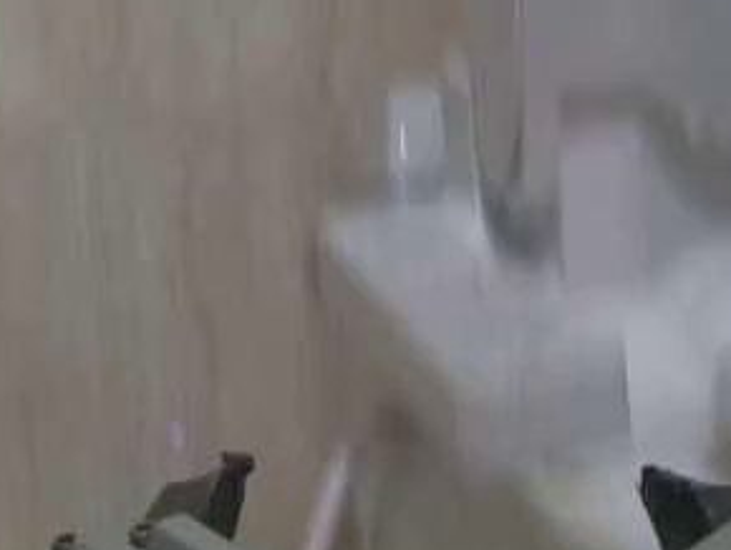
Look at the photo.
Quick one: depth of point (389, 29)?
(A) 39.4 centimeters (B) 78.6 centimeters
(B) 78.6 centimeters
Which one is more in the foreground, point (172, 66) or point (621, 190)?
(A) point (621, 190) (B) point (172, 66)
(A) point (621, 190)
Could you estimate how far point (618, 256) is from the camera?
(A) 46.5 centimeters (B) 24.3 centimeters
(A) 46.5 centimeters
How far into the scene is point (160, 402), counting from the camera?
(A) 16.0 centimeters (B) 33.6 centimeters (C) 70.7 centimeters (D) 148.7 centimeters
(C) 70.7 centimeters
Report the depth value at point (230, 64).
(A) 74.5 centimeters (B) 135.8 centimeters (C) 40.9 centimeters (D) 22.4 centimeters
(A) 74.5 centimeters
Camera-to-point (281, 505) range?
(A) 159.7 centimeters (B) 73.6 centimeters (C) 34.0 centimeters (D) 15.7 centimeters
(B) 73.6 centimeters
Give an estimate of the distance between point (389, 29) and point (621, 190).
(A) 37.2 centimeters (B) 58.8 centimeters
(A) 37.2 centimeters
